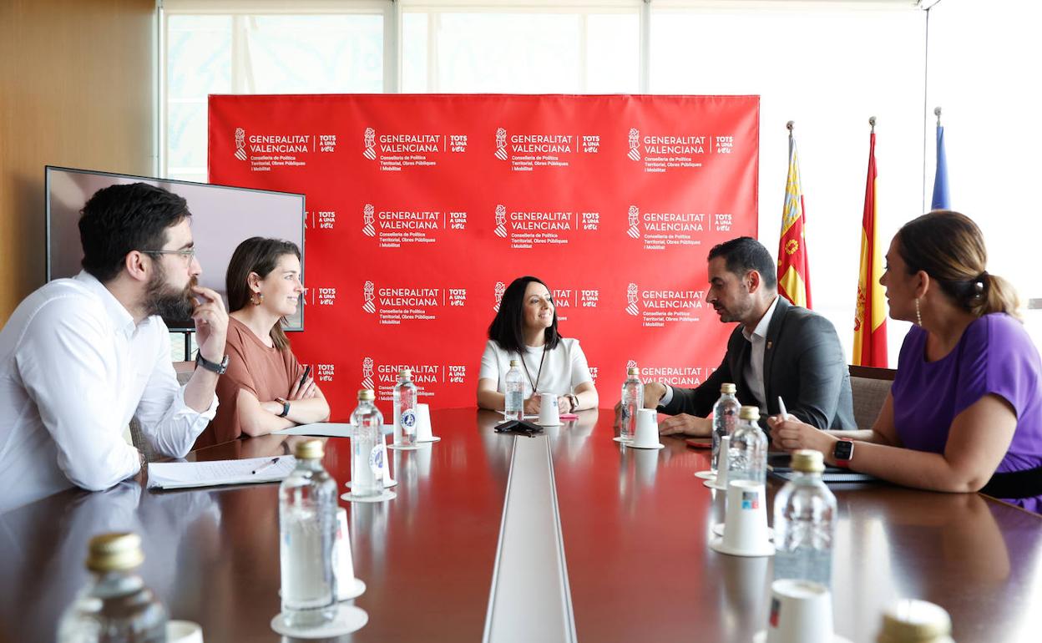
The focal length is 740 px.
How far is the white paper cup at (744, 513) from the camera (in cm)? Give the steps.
Opposite edges: (748, 480), (748, 557)
Real size ~ 12.7 cm
Apparent size = 557 - 480 = 77 px
Depth = focal length * real size / apparent size = 740 * 12.7 / 77 = 122.1 cm
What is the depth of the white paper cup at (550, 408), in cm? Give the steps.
Opposite edges: (549, 393), (549, 426)
Real size ~ 12.6 cm
Apparent size = 426 - 393 = 33 px
Depth = focal length * real size / apparent size = 740 * 12.6 / 33 = 282.5 cm
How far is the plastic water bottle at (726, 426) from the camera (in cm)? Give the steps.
Opposite edges: (731, 382), (714, 472)
Real size ~ 24.5 cm
Apparent size = sqrt((731 - 714)**2 + (472 - 382)**2) = 92 px
Depth = focal length * real size / apparent size = 740 * 24.5 / 92 = 197.1 cm
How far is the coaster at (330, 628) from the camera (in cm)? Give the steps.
Opposite edges: (271, 629), (368, 616)
Real size ~ 12.1 cm
Apparent size = sqrt((368 - 271)**2 + (629 - 616)**2) = 98 px
Depth = focal length * real size / apparent size = 740 * 12.1 / 98 = 91.4 cm
